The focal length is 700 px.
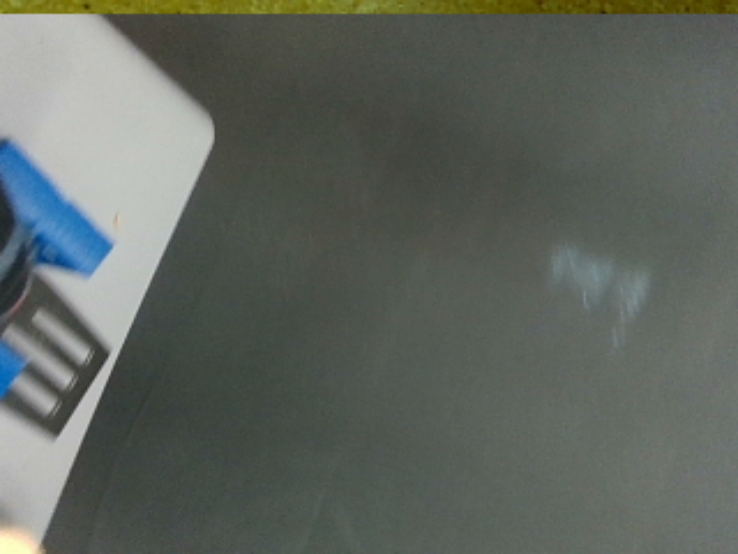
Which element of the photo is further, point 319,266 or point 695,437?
point 319,266

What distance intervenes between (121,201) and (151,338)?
0.219m

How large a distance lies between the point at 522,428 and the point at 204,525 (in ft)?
0.661

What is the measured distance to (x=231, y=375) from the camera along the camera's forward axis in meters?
0.453

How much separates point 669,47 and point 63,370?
0.396 m

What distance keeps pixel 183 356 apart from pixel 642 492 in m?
0.291

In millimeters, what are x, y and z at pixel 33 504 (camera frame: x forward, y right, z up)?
(285, -139, -92)

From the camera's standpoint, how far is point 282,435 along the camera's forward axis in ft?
1.435

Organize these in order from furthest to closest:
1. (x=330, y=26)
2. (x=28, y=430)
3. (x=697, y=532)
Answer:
(x=330, y=26)
(x=697, y=532)
(x=28, y=430)

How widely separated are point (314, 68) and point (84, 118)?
278 mm

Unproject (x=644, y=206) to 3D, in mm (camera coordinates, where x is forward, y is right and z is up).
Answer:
(431, 161, 41)

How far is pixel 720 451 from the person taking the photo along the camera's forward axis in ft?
1.306

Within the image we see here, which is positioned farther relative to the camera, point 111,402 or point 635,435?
point 111,402

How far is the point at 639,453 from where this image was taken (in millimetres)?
404

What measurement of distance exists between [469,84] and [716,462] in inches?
10.77

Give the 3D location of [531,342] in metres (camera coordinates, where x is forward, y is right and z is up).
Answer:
(0.424, 0.091, -0.041)

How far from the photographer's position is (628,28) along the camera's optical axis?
18.02 inches

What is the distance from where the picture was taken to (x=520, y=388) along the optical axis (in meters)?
0.420

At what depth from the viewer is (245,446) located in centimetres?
43.9

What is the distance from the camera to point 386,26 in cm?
48.8

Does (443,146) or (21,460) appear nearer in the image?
(21,460)

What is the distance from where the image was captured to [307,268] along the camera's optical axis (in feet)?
1.507

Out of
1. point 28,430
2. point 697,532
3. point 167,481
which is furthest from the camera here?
point 167,481
